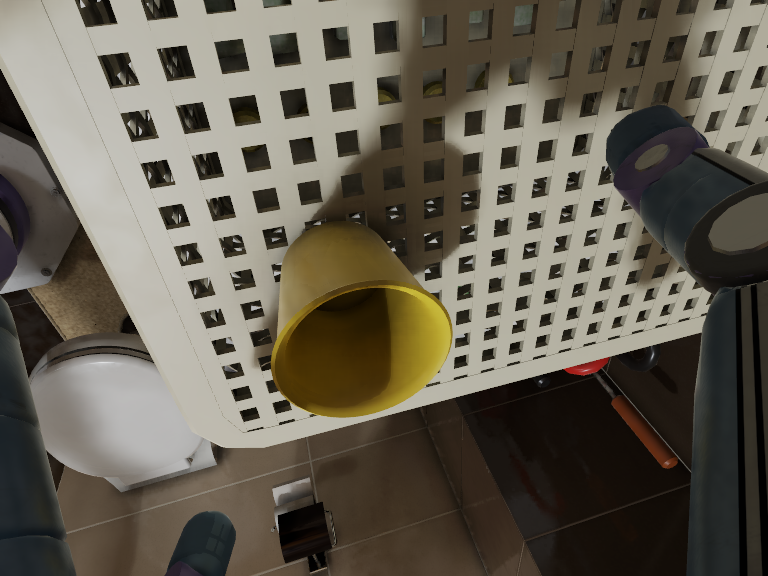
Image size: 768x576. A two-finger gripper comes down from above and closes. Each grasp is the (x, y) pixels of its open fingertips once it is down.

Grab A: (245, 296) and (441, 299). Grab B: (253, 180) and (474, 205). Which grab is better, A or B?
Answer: A

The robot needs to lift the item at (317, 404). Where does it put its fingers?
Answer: [[245, 342], [449, 272]]

